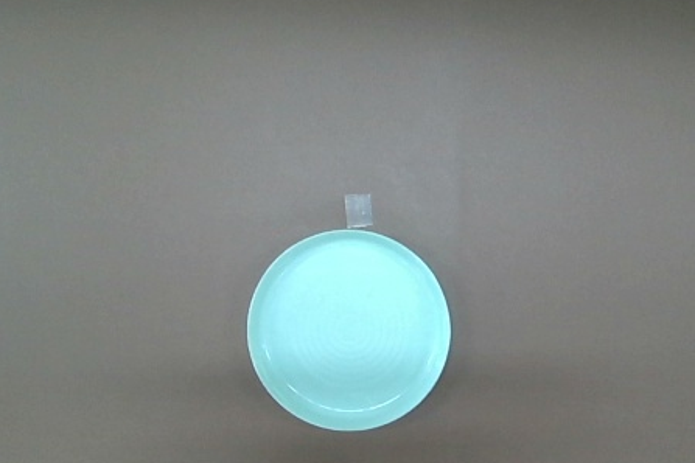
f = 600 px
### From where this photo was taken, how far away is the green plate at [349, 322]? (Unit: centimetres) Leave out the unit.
56.7

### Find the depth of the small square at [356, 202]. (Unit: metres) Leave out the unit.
0.561

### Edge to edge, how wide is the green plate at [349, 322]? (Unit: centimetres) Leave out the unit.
18.6

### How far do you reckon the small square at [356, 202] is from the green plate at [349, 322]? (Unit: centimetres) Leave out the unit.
11.2

